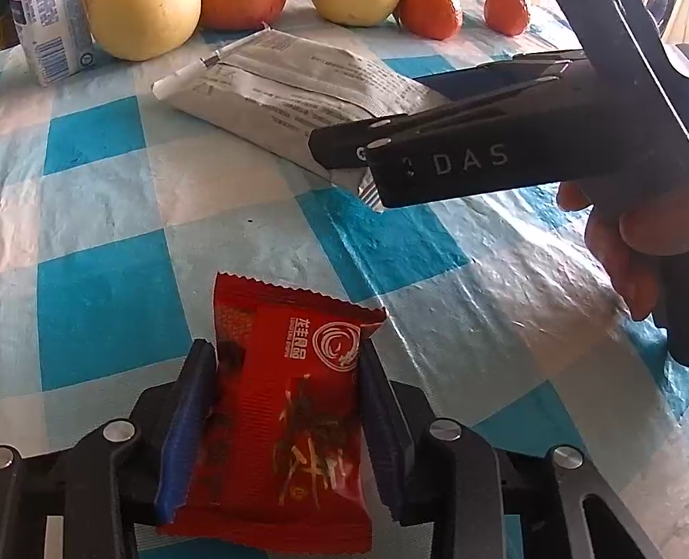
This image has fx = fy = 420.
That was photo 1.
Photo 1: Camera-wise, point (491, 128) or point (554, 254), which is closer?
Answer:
point (491, 128)
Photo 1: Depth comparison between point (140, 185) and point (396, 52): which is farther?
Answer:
point (396, 52)
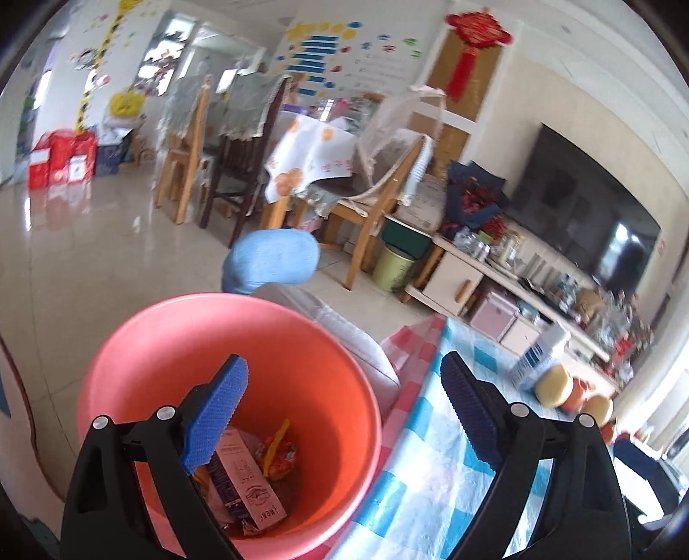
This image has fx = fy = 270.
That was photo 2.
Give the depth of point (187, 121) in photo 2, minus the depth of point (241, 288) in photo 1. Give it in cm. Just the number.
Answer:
93.1
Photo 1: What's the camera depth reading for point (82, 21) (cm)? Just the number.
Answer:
19.6
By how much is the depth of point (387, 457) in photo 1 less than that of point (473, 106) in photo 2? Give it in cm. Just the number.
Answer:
121.6
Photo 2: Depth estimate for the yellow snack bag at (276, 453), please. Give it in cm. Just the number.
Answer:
26.6
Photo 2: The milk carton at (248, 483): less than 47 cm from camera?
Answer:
Yep.
